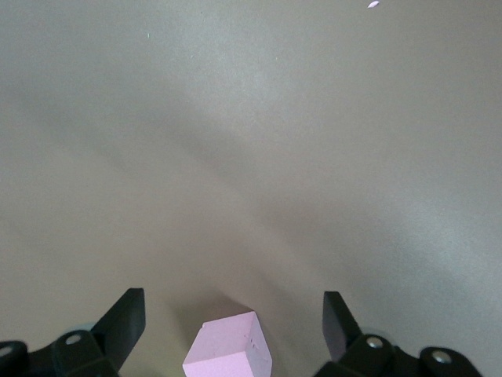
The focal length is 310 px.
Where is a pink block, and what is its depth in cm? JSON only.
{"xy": [229, 349], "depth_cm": 26.9}
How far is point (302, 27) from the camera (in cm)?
27.4
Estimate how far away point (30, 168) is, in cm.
33.2
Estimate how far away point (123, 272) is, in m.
0.335
